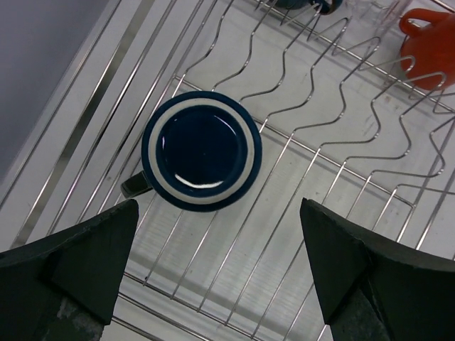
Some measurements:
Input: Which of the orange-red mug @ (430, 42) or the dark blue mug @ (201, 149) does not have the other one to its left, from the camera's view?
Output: the dark blue mug
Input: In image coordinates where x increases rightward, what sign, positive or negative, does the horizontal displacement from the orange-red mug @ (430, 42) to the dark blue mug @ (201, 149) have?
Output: negative
